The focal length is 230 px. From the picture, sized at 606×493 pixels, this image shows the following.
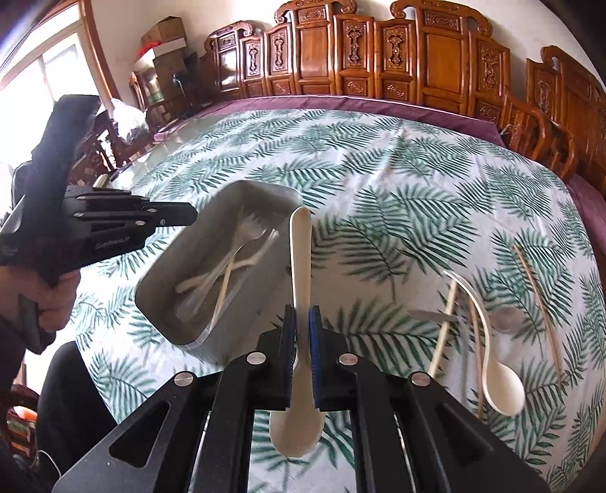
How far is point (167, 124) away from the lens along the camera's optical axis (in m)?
1.309

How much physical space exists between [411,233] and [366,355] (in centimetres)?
16.0

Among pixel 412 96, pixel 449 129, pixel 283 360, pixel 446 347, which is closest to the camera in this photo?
pixel 283 360

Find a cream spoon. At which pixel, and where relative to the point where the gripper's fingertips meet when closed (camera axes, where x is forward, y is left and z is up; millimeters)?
[300, 258], offset (-1, 2, 35)

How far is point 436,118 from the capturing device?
738mm

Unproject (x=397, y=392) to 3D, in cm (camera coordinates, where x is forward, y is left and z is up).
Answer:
(6.7, -3.4, -4.8)

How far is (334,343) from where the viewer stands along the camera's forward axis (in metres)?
0.093

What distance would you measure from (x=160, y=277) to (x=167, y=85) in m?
1.910

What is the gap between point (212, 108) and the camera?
1341 mm

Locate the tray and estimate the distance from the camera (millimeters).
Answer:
[163, 303], 248 millimeters

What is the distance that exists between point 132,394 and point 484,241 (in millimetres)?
482

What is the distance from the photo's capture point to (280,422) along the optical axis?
0.338 feet

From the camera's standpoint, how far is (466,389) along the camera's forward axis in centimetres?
14.8

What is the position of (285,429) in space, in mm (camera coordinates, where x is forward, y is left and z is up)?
(101, 9, -94)

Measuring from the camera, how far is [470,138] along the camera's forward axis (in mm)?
405

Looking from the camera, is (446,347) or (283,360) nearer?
(283,360)

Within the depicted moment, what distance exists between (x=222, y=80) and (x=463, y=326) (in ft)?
6.547

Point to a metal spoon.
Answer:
(508, 318)

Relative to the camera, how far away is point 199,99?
4.721 feet

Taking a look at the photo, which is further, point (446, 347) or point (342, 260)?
point (342, 260)
